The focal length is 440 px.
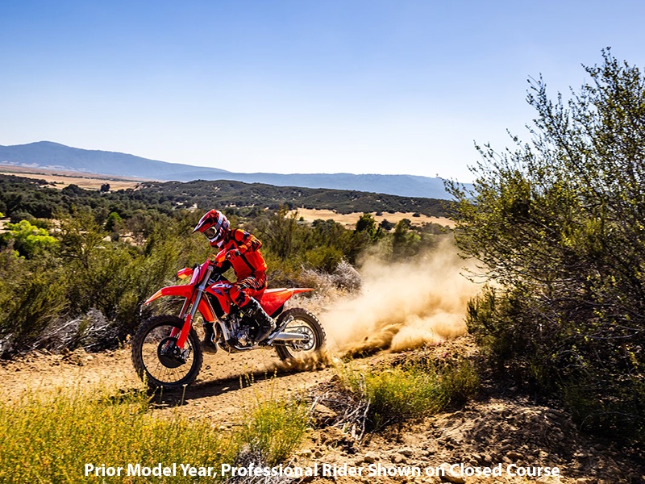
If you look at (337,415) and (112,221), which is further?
(112,221)

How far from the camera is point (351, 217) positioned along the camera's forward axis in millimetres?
54656

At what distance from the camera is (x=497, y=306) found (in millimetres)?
6328

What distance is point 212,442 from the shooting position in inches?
114

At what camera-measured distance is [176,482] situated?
8.31 ft

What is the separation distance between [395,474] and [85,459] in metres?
2.05

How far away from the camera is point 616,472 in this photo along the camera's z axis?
3209 mm

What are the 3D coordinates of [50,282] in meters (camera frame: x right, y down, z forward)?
(-4.25, 0.64, 6.87)

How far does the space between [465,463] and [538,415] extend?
1012mm

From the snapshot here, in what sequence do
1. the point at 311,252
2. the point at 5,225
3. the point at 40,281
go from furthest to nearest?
the point at 5,225
the point at 311,252
the point at 40,281

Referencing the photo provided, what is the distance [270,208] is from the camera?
55562mm

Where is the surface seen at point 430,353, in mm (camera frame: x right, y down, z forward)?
(1447, 1490, 5867)

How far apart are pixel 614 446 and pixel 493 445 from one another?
0.99 m

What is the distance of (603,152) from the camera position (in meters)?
4.55

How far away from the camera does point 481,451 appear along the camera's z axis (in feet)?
11.5

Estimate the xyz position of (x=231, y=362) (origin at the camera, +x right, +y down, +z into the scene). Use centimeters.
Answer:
(-135, 180, 656)

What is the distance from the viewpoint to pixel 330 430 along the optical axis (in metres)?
3.96

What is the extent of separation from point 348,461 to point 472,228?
3646mm

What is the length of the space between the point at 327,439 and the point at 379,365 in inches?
78.4

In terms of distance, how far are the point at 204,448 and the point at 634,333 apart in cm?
393

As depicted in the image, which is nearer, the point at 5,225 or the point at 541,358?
the point at 541,358

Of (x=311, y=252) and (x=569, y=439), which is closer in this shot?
(x=569, y=439)

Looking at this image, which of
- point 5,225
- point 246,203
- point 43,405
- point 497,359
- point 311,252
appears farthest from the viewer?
point 246,203
